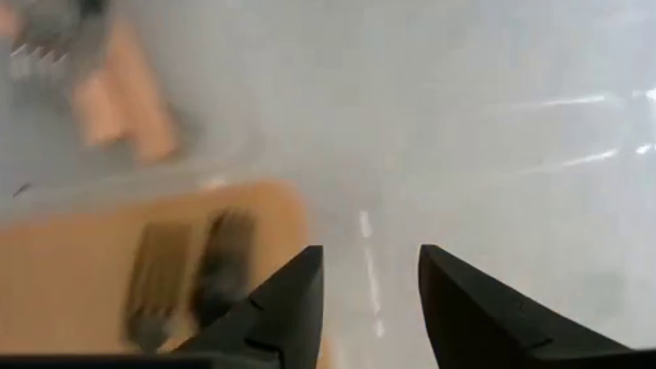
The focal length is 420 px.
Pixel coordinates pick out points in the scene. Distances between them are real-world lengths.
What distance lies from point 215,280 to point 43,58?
0.151m

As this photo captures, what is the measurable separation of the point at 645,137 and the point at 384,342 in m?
0.233

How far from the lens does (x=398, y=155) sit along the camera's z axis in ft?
0.864

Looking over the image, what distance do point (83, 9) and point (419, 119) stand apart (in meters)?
0.201

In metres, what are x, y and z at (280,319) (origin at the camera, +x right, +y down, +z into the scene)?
(-0.007, 0.022, 0.067)

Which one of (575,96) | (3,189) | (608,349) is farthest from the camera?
(575,96)

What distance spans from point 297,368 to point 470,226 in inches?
8.82

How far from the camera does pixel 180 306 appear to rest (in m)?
0.240

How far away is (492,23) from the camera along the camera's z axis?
27.6 centimetres

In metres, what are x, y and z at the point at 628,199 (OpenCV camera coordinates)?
(0.211, 0.010, 0.287)

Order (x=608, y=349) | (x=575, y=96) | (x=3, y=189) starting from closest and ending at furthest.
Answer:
(x=608, y=349)
(x=3, y=189)
(x=575, y=96)

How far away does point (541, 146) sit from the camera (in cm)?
27.8

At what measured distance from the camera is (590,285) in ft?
0.920

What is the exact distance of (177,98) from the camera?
245 millimetres

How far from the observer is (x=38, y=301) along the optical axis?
9.04 inches

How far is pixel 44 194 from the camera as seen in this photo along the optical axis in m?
0.232

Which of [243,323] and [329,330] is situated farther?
[329,330]

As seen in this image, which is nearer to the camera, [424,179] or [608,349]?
[608,349]

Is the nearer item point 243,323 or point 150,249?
point 243,323

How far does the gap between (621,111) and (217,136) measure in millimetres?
273

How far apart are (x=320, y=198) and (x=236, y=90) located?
0.080m

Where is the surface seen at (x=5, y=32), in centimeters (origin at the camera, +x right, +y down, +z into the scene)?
(-17.2, -8.1, 23.1)

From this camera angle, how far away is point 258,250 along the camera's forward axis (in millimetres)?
249
